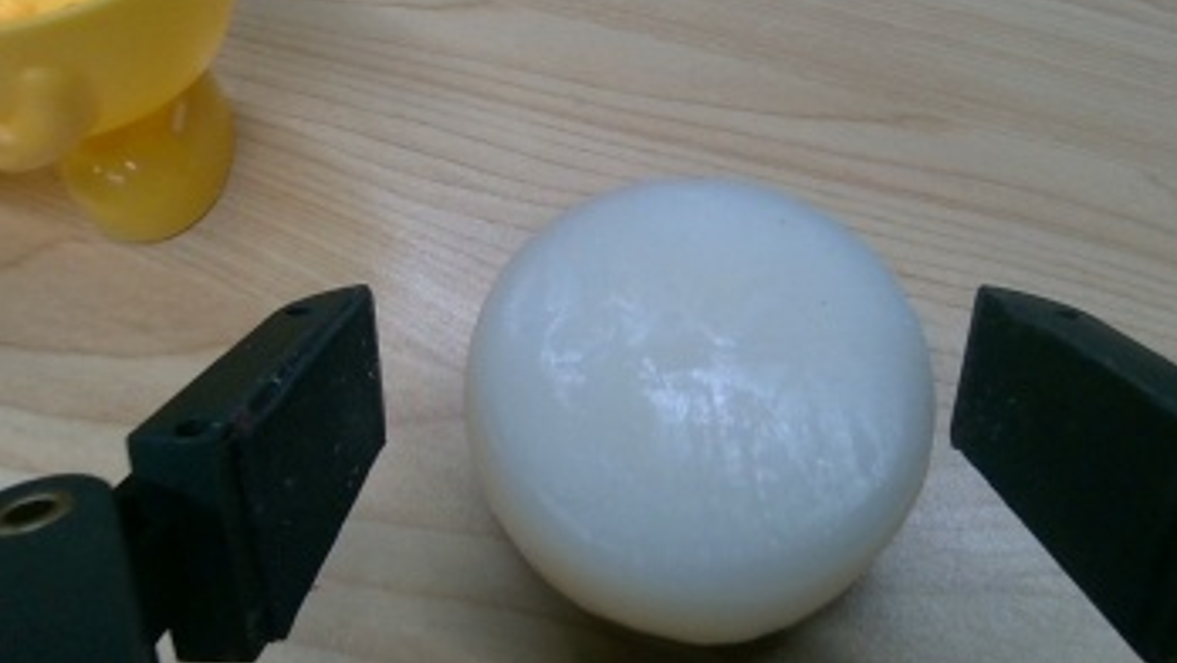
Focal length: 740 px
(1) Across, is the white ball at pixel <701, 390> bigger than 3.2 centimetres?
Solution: yes
